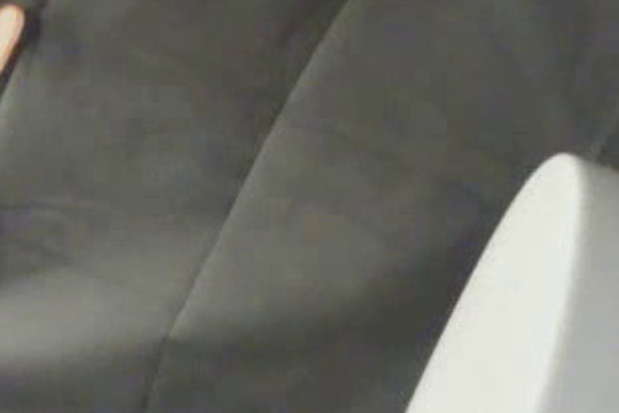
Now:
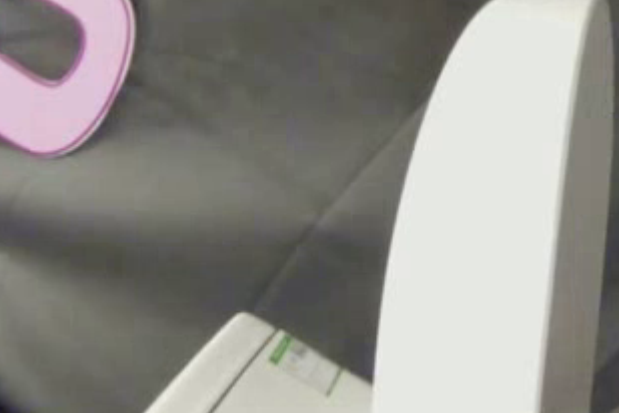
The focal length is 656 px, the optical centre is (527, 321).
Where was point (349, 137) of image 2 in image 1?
[183, 249]
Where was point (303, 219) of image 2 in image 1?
[161, 331]
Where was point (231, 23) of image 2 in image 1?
[57, 166]
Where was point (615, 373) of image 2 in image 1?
hidden
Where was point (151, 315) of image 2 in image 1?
out of view
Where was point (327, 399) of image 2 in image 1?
out of view
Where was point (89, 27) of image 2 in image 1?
out of view
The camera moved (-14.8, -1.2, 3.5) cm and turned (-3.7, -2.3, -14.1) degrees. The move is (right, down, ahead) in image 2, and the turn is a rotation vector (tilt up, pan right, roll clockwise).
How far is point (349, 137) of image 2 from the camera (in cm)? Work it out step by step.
Match in image 1: (183, 249)
Lens distortion: too large to triangulate
Depth ≈ 66.2 cm
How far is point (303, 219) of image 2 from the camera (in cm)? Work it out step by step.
Match in image 1: (161, 331)
Lens distortion: too large to triangulate
Depth ≈ 68.8 cm
